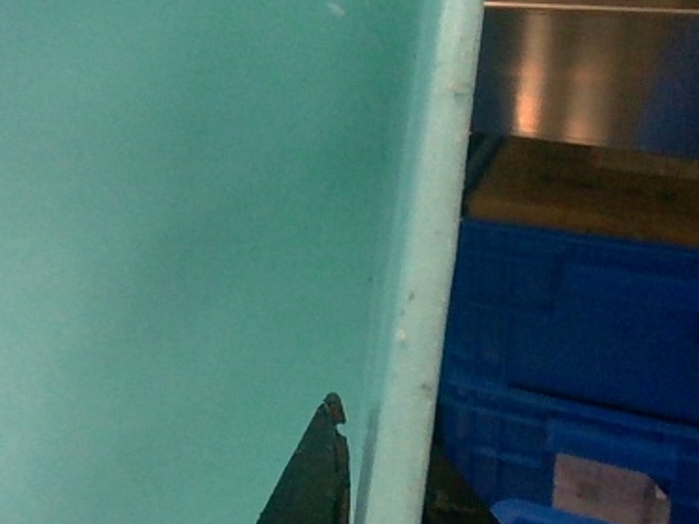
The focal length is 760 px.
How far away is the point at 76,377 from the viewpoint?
0.165 metres

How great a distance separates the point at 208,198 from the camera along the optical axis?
0.172 metres

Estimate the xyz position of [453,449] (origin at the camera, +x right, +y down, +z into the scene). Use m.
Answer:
(0.097, 0.179, 0.725)

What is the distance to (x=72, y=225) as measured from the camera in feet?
0.566

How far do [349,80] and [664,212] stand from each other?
20.67 inches

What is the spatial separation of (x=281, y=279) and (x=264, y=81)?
4.6 cm

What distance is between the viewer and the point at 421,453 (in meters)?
0.077

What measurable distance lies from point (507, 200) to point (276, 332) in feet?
1.667

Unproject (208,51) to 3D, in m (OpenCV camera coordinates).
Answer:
(-0.033, -0.050, 0.176)

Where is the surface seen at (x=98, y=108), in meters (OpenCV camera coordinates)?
(-0.060, -0.037, 0.177)

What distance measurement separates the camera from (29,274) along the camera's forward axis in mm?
170

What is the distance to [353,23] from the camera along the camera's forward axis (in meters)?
0.169

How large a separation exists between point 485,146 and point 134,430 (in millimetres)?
635

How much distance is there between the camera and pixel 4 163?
175mm

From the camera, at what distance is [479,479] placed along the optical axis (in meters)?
0.733

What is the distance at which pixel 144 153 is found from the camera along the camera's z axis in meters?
0.174

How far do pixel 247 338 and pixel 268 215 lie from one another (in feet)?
0.092

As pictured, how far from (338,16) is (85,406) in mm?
105
